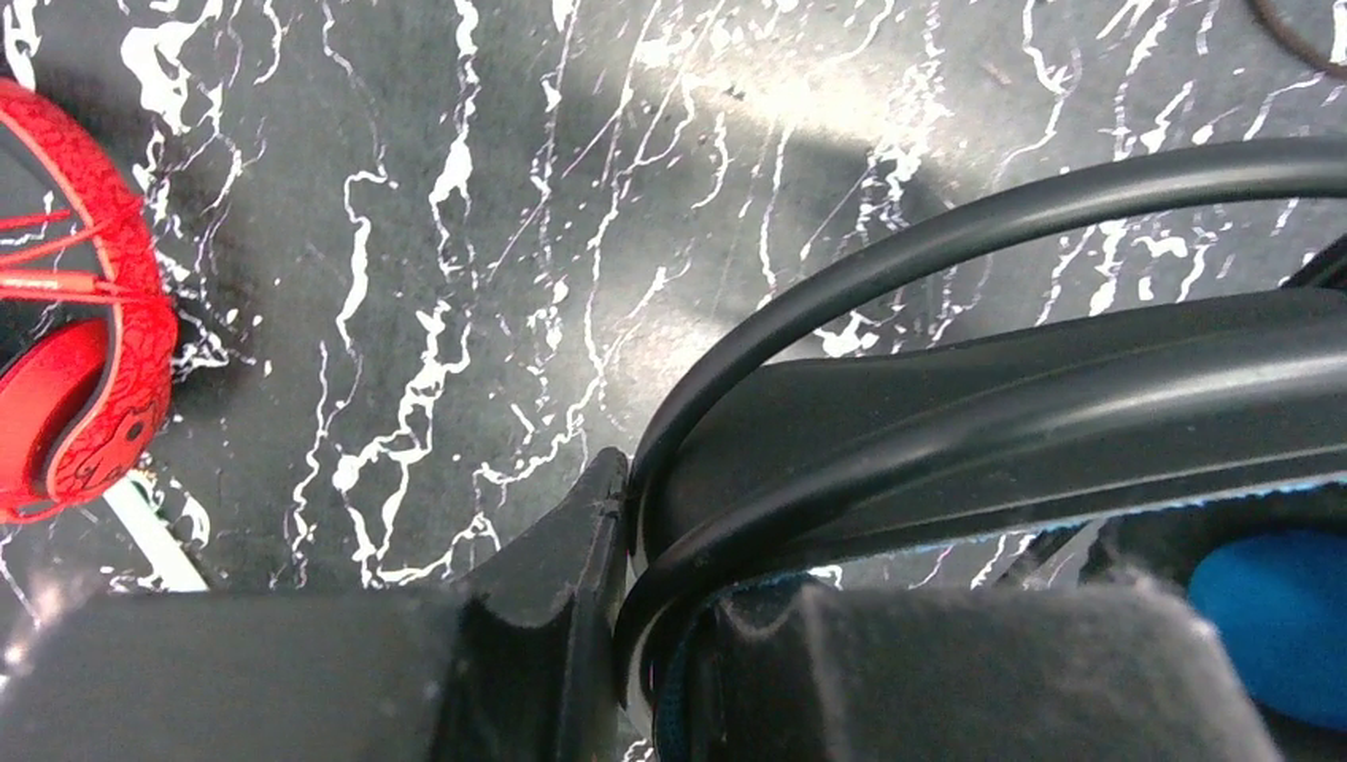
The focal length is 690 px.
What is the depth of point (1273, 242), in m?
0.31
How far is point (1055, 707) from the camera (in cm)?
3.0
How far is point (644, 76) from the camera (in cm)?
28.4
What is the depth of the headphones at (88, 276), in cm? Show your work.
Physical size ≈ 15.1 cm
Edges: (88, 135), (88, 499)
Size in the image = 499 - 135 = 364 px
Depth = focal length × physical size / size in the image = 690 × 15.1 / 364 = 28.6 cm
